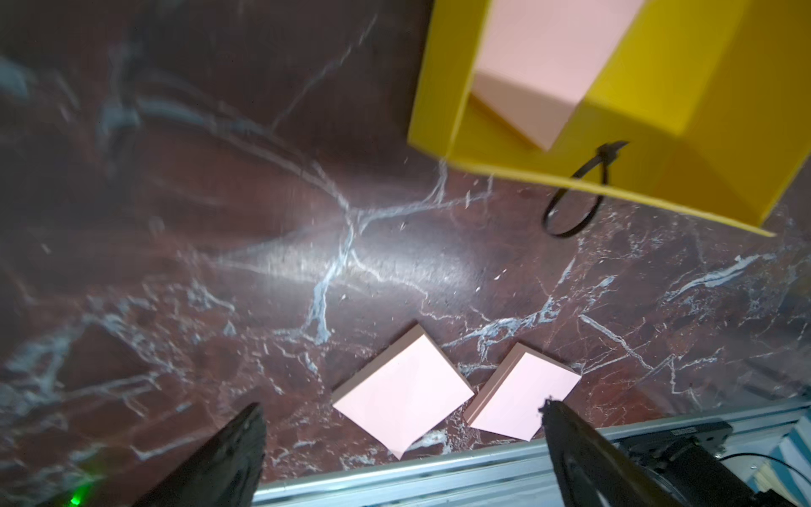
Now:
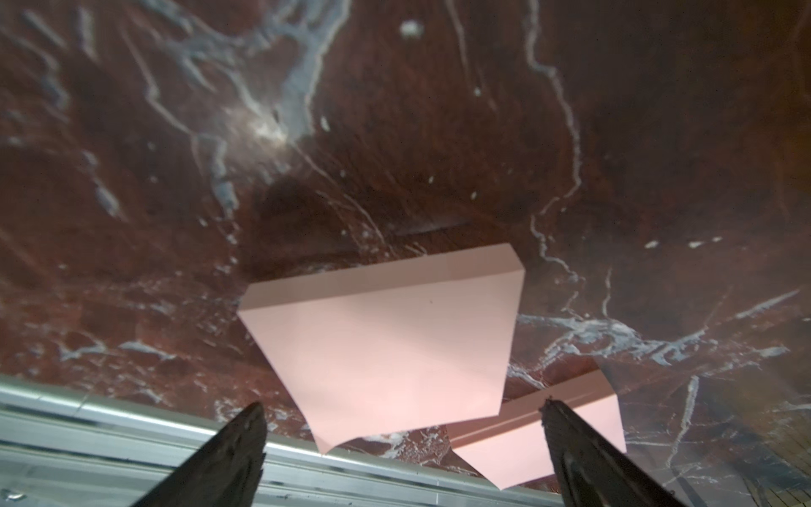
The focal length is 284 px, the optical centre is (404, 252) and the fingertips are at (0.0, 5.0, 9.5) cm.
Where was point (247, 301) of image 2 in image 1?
[333, 400]
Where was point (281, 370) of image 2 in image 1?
[359, 422]
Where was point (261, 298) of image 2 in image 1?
[336, 397]
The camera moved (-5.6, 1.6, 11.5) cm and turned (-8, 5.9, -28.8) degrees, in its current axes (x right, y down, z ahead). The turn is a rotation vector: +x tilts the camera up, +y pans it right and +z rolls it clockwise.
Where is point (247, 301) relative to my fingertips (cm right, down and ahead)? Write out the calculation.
In image 1: (333, 400)
Lens distortion: small
Without the rotation = (333, 400) rotated by (8, -5.9, 28.8) degrees = (253, 301)
Shift in x = 253 − 247 = 6 px, too small to triangulate
Depth ≈ 7.6 cm
Right of the camera = (x − centre x) × depth ÷ focal length = (247 − 404) × 7.6 ÷ 284 = -4.2 cm
Down from the camera = (y − centre y) × depth ÷ focal length = (301 − 252) × 7.6 ÷ 284 = 1.3 cm
Offset = (right, down, depth) − fingertips = (-4.2, 1.3, 7.6) − (0.0, 5.0, 9.5) = (-4.2, -3.7, -1.9) cm
Is that point where the fingertips would close? no
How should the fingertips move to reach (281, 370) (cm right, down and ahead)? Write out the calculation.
In image 1: (359, 422)
Lens distortion: small, but non-square pixels can throw off triangulation
Depth ≈ 8.8 cm
Right of the camera ≈ -3.8 cm
Down from the camera ≈ 3.4 cm
Offset = (right, down, depth) − fingertips = (-3.8, 3.4, 8.8) − (0.0, 5.0, 9.5) = (-3.8, -1.6, -0.7) cm
Is that point where the fingertips would close? maybe
